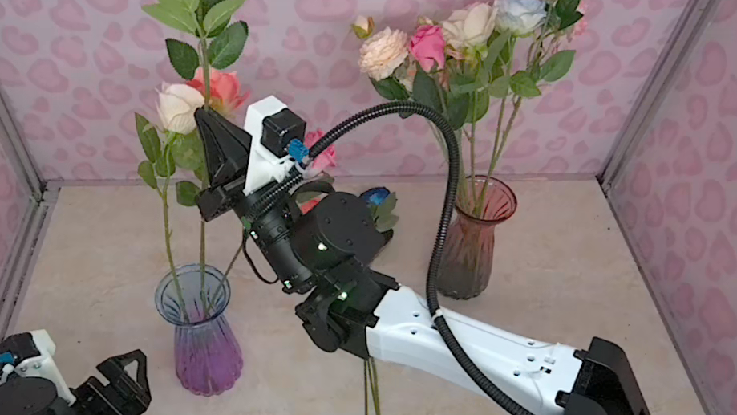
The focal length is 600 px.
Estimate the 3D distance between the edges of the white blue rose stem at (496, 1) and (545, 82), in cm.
13.4
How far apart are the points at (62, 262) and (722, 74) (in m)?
1.16
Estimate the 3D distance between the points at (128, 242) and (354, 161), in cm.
48.2
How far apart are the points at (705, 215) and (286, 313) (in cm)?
72.1
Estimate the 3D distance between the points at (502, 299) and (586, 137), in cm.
39.8
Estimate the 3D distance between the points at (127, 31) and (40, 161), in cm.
37.3
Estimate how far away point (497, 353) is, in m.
0.51
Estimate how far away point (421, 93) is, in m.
0.84
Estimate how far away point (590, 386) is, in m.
0.53
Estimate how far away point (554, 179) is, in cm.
125.3
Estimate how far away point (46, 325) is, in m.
1.04
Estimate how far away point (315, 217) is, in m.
0.51
